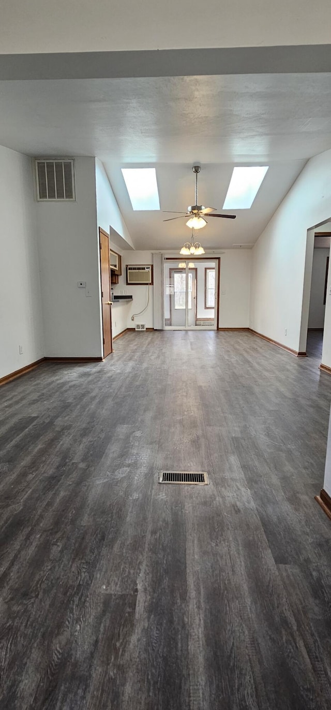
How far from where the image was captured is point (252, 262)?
9.52m

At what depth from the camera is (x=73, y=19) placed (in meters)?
1.58

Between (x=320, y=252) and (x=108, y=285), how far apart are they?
23.6 ft

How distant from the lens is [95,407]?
3473 mm

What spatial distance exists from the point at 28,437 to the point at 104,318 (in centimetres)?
336

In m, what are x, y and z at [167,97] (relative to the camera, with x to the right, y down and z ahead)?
(0.02, -2.45, 3.22)

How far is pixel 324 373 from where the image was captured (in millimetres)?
4883

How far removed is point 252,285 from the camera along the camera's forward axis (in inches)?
373

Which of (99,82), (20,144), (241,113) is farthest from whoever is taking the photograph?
(20,144)

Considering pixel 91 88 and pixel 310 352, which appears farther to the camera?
pixel 310 352

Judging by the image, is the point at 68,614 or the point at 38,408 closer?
the point at 68,614

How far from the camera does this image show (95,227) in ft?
17.4

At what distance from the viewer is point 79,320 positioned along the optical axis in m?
5.58

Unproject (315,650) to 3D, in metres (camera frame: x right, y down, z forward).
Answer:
(0.49, 0.97, 1.11)

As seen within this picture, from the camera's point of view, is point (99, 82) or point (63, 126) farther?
point (63, 126)

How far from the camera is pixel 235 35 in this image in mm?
1550

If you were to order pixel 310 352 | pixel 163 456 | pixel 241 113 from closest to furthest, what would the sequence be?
pixel 163 456, pixel 241 113, pixel 310 352

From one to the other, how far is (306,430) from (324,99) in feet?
10.4

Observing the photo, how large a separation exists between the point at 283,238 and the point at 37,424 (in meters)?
5.91

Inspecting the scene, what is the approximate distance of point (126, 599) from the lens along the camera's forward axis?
50.8 inches

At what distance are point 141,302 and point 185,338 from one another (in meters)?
2.21

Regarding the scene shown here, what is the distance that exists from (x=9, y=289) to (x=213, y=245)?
6213 mm

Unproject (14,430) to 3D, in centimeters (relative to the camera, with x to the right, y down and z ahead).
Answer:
(-129, 64, 291)
